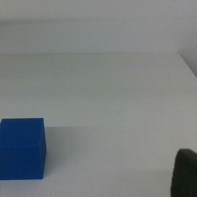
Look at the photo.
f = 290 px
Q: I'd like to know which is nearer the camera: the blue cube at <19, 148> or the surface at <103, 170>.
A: the blue cube at <19, 148>
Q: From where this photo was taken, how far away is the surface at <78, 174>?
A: 32.1 centimetres
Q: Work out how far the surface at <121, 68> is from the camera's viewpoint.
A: 56.4 centimetres
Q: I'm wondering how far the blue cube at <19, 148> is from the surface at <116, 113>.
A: 18.3 centimetres
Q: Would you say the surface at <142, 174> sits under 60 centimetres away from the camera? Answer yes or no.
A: yes
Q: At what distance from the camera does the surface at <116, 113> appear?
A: 42.9 centimetres
